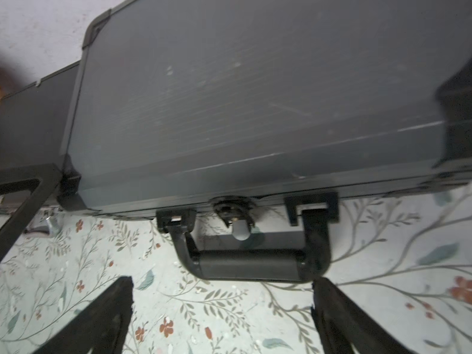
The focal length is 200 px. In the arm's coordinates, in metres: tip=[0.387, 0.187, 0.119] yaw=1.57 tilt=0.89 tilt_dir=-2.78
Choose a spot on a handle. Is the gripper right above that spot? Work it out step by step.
Handle: at (301, 265)
Where the gripper would land: (265, 275)
Offset right in the picture ≈ 0.031 m
Offset up in the picture ≈ 0.007 m
Picture right, in the arm's axes = (cos(yaw), sin(yaw)) = (cos(1.57), sin(1.57)) = (0.001, 1.000)
Picture up, in the arm's axes = (-sin(yaw), cos(yaw)) = (-1.000, 0.001)
Move = offset right × picture right + offset up × picture up = 0.031 × (0.001, 1.000) + 0.007 × (-1.000, 0.001) = (-0.007, 0.031) m
Target = tip + move = (0.387, 0.187) + (-0.007, 0.031) = (0.380, 0.218) m
Length of the move = √((-0.007)² + 0.031²) = 0.032 m
Lined up (within 0.02 m)? 0.032 ≥ 0.02, so no
